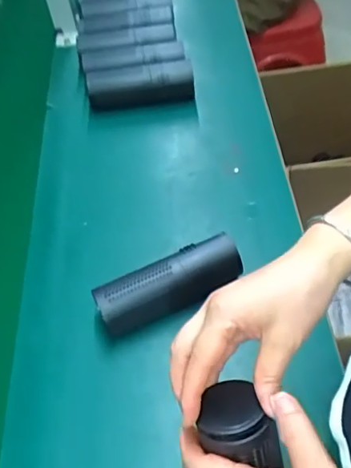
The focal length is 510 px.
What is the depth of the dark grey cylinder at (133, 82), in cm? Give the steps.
Endpoints: (87, 93), (193, 78)
Actual size ≈ 17.1 cm
Apparent size = sqrt((193 - 87)^2 + (93 - 78)^2) = 107 px
Depth = focal length * actual size / apparent size = 510 * 17.1 / 107 = 81.5 cm
